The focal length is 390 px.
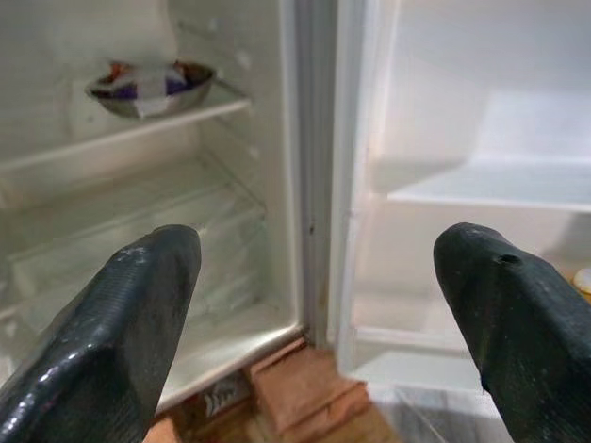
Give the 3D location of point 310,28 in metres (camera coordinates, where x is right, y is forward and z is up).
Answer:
(0.015, 0.375, 0.188)

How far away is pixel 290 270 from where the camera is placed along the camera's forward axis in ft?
2.025

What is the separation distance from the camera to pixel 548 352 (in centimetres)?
6.2

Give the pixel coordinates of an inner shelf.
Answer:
[134, 129]

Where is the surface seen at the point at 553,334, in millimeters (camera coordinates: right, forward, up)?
(41, 60, -18)

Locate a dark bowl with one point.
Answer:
(151, 85)

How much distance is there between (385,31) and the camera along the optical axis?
33.7 centimetres

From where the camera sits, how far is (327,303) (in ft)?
2.030

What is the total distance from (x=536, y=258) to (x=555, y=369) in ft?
0.072

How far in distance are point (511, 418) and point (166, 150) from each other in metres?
0.802

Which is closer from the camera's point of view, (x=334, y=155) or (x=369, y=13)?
(x=369, y=13)

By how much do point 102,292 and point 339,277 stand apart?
524 mm

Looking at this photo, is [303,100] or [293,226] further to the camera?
[293,226]

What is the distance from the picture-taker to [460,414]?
2.798 ft

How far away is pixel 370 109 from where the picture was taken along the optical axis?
38.4 cm

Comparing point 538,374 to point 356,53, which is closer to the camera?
point 538,374

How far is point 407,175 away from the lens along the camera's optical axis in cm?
47.1

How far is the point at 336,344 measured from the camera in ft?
2.221

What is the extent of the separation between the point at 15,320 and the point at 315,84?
51.5 centimetres
